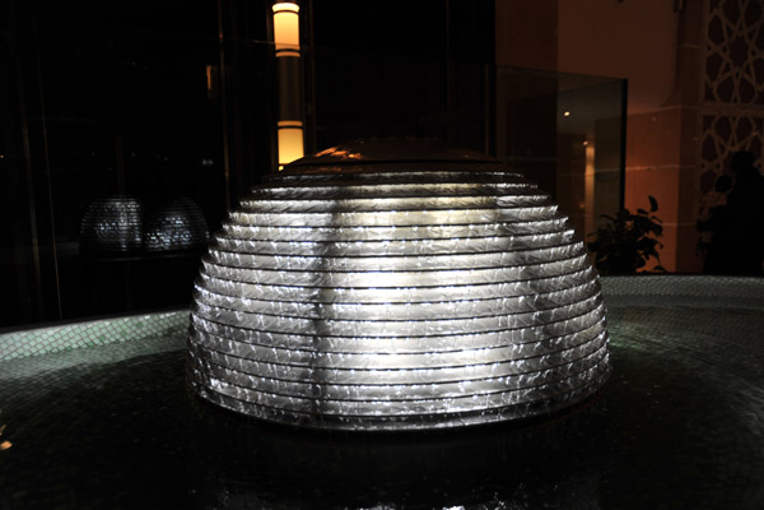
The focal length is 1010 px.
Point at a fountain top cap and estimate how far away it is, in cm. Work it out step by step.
Pixel: (389, 153)
Opposite edges: (284, 168), (493, 158)
Apparent size = √((493 − 284)² + (168 − 158)²) = 209 px
Real size ≈ 64.4 cm
Distance from the camera = focal length × real size / apparent size = 1010 × 64.4 / 209 = 311.2 cm
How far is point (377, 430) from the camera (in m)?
2.949
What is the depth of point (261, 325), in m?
2.997
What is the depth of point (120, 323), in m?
3.606
